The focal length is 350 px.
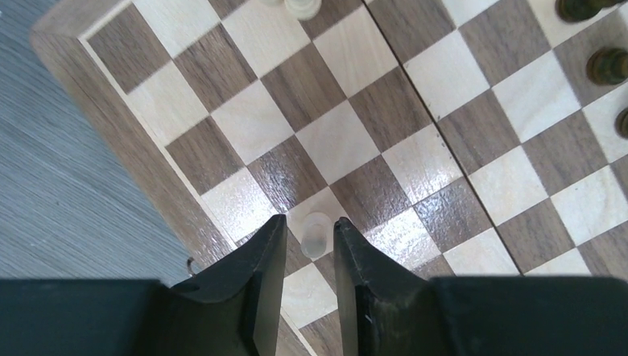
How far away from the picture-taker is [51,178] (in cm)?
21.1

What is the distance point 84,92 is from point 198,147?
6.2cm

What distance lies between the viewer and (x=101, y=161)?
0.678ft

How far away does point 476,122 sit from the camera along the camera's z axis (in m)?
0.16

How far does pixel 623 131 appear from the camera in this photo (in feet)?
0.50

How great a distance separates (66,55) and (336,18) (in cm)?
13.2

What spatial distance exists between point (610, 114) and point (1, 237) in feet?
1.15

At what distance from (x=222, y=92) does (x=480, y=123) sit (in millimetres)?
122

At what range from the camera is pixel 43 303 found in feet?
0.11

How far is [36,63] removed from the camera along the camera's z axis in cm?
19.5

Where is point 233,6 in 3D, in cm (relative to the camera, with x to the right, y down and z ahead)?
(-3.7, -7.8, 15.8)

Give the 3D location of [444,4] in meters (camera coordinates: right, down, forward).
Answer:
(0.057, -0.076, 0.151)

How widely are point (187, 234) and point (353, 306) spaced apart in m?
0.14

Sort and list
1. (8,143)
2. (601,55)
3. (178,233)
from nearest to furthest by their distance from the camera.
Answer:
(601,55) → (178,233) → (8,143)

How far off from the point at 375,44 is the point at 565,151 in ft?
0.34

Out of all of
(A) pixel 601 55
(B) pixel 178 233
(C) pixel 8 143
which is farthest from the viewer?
(C) pixel 8 143

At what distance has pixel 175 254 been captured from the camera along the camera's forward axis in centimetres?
21.7

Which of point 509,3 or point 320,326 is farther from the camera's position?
point 320,326

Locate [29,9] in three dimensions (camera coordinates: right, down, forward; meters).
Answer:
(-0.155, -0.092, 0.189)

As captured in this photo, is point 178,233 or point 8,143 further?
point 8,143

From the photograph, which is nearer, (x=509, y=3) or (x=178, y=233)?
(x=509, y=3)

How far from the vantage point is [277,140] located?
6.72 inches

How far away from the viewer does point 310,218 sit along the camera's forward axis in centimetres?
17.8
